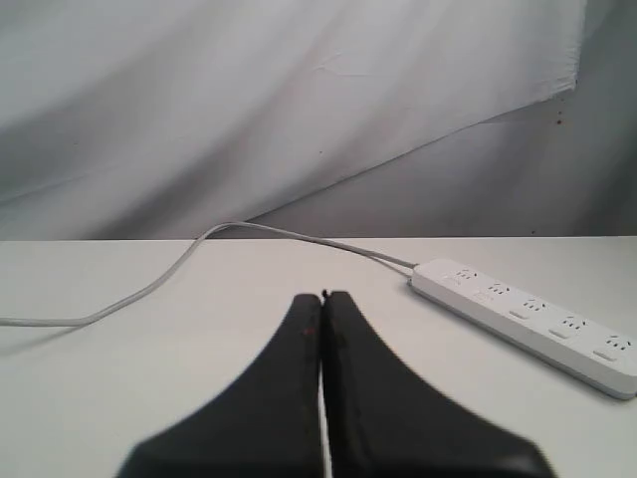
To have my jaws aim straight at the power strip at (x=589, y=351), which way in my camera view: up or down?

down

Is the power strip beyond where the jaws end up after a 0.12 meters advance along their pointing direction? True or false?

true

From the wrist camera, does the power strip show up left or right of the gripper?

right

